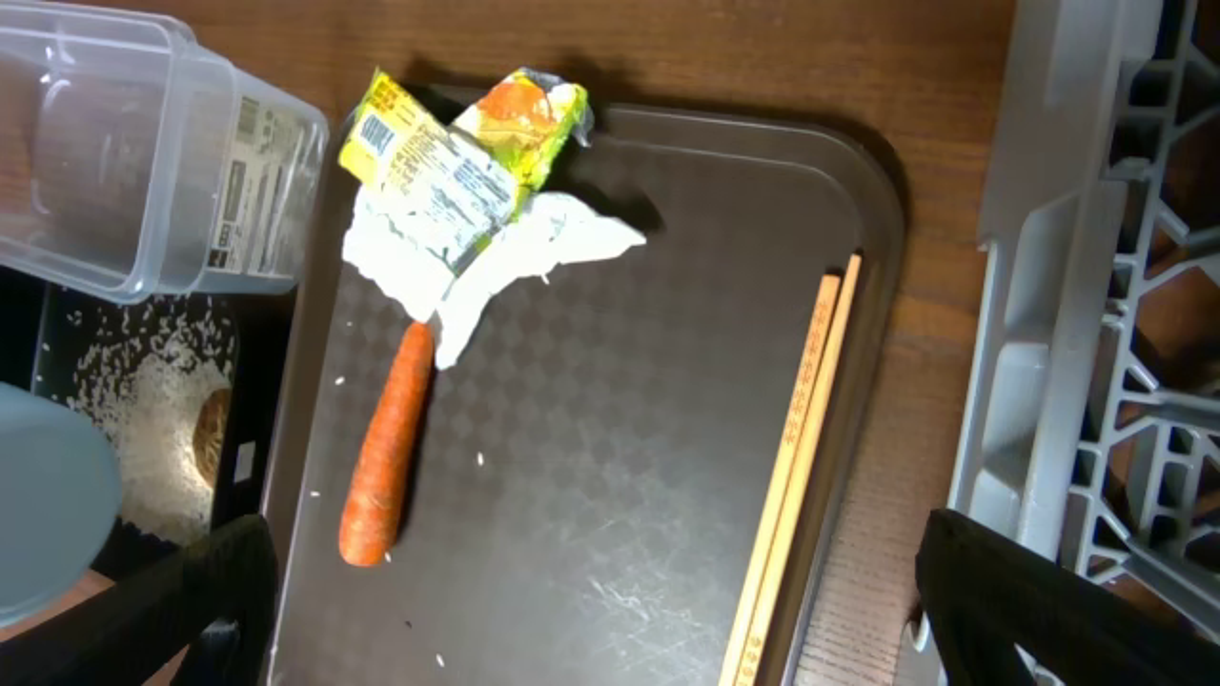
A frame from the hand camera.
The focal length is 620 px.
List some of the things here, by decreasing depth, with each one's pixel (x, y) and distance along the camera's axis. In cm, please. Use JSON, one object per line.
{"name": "clear plastic container", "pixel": [136, 161], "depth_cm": 42.3}
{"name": "orange carrot", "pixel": [372, 511], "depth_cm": 31.6}
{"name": "dark gray tray", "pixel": [589, 479], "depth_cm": 29.7}
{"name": "white crumpled tissue", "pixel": [551, 229], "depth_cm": 28.5}
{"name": "light blue cup", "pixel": [60, 479], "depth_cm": 28.1}
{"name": "wooden chopstick", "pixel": [765, 572], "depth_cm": 26.5}
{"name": "gray plastic crate", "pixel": [1074, 448], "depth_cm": 14.8}

